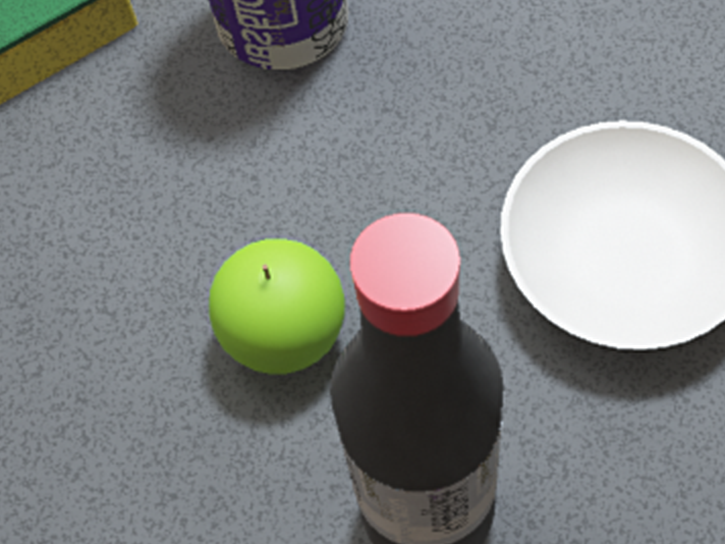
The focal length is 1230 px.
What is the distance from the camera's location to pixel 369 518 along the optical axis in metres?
0.493

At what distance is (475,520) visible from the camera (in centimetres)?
48.8

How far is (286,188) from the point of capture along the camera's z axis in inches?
24.71

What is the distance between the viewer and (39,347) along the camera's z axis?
1.956ft

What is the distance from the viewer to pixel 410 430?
39.5 centimetres

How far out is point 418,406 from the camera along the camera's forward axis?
0.387 meters

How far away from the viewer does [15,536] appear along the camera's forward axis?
0.553 metres

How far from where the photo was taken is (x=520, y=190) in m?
0.586
